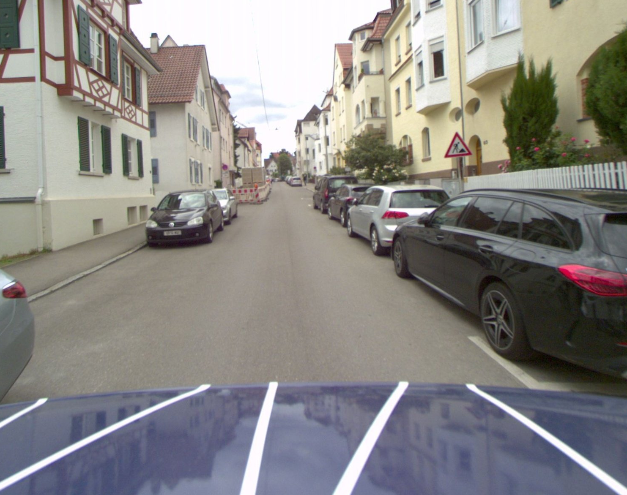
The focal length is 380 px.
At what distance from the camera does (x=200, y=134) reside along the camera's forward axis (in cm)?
2681

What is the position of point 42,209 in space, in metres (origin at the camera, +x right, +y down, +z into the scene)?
(-6.67, -0.89, 8.75)

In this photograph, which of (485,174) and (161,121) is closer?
(485,174)

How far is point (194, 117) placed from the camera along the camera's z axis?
979 inches

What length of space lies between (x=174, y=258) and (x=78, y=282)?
2.48 metres

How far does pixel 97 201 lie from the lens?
447 inches

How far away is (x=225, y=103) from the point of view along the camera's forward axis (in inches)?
1503

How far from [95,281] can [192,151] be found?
1868cm

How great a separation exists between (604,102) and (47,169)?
40.6ft

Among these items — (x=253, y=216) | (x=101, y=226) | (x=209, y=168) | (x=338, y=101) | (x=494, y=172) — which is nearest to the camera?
(x=101, y=226)

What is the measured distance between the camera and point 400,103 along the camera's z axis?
24.0 meters

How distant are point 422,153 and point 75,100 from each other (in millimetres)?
16555

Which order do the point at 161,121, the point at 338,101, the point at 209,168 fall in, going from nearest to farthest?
the point at 161,121
the point at 209,168
the point at 338,101

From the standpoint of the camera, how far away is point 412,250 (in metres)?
5.67

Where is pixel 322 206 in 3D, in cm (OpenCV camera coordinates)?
(30, -194, 1813)

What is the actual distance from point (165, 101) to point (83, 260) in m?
16.3

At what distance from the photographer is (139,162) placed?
14850 mm

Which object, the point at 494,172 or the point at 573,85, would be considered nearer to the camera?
the point at 573,85

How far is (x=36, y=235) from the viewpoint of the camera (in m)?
8.74

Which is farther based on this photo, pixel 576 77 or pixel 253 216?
pixel 253 216

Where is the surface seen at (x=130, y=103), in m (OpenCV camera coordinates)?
(-7.48, -5.80, 14.33)

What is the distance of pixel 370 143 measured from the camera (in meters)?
24.3

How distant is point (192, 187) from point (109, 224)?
41.2ft
